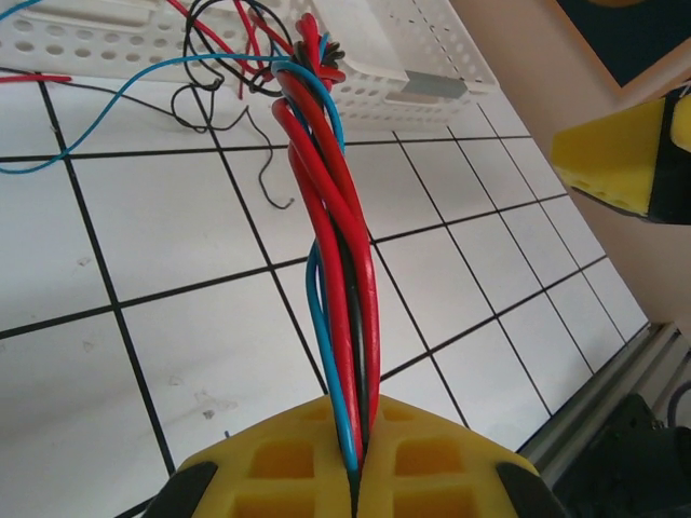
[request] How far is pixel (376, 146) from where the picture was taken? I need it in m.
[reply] about 0.419 meters
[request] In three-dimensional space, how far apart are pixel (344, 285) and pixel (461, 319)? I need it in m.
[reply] about 0.323 meters
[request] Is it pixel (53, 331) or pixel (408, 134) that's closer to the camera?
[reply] pixel (53, 331)
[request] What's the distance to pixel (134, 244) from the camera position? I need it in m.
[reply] about 0.253 meters
